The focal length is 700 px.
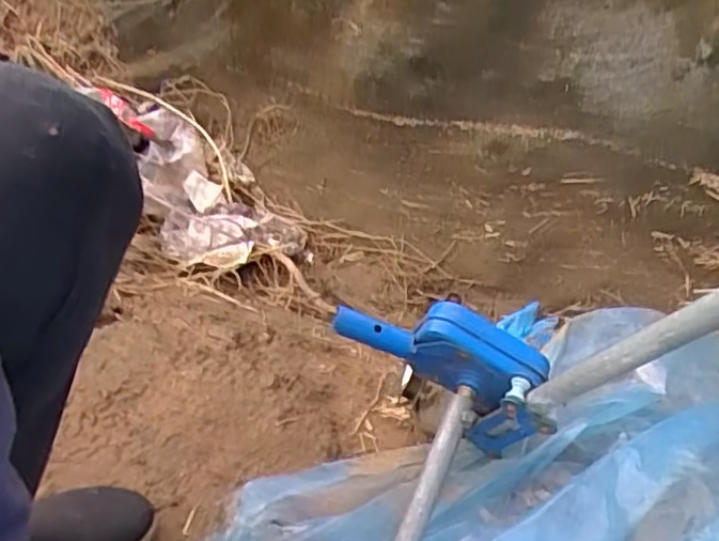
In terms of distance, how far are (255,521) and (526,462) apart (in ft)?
0.976

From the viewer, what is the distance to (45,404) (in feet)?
1.703

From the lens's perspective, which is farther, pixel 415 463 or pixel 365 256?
pixel 365 256

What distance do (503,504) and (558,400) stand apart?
151 mm

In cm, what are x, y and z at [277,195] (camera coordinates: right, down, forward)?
(-18.9, -17.5, 167.1)

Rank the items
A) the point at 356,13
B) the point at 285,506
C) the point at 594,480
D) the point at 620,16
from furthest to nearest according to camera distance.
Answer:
the point at 356,13
the point at 620,16
the point at 594,480
the point at 285,506

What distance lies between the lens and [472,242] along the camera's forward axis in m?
1.490

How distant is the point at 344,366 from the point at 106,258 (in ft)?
2.154

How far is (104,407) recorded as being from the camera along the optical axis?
0.953m

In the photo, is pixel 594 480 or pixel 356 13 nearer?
pixel 594 480

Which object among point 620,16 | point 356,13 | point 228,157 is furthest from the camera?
point 228,157

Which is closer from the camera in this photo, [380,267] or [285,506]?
[285,506]

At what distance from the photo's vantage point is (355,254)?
1578 millimetres

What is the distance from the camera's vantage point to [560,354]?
2.976 feet

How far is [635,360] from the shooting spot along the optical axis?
551mm

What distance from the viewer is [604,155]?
4.466ft

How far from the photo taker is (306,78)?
1616 millimetres

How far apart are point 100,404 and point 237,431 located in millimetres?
182

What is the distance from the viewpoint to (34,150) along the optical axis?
16.90 inches

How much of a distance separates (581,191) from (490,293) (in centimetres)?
28.2

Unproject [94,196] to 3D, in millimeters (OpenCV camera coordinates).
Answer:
(-161, -45, 448)

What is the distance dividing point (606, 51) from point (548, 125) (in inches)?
6.93

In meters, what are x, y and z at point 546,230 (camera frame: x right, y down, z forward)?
(0.383, -0.082, 1.413)
